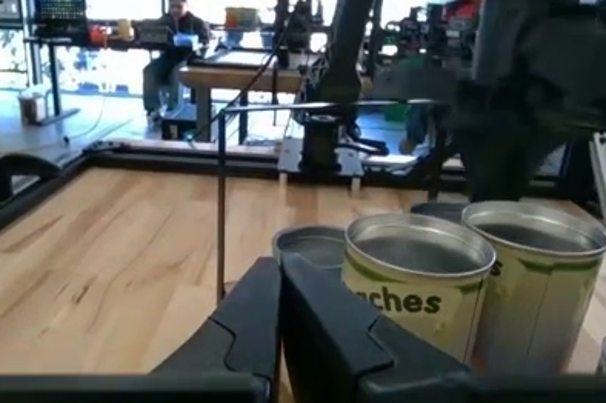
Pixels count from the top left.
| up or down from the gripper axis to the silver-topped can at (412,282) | down |
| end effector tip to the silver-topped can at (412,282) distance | 13 cm |
